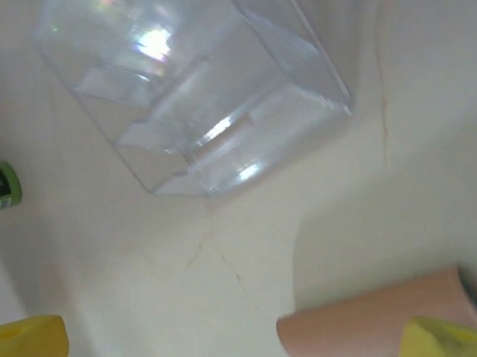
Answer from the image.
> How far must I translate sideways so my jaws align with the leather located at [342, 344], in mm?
right 58 mm
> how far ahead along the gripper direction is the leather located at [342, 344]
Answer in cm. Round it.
7 cm
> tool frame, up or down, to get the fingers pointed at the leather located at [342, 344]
down
